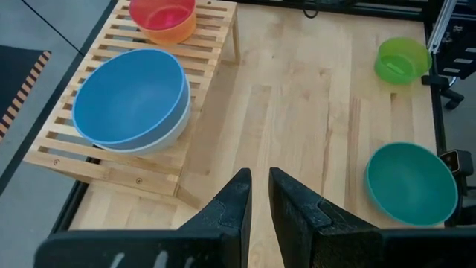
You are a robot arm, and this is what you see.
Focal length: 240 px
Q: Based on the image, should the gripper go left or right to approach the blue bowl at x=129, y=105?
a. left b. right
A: a
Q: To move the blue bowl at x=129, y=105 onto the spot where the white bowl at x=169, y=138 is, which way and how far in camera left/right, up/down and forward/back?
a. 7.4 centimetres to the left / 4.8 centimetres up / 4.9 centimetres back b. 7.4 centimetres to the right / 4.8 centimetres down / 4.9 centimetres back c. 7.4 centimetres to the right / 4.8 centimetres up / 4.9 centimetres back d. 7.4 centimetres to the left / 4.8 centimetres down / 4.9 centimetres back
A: b
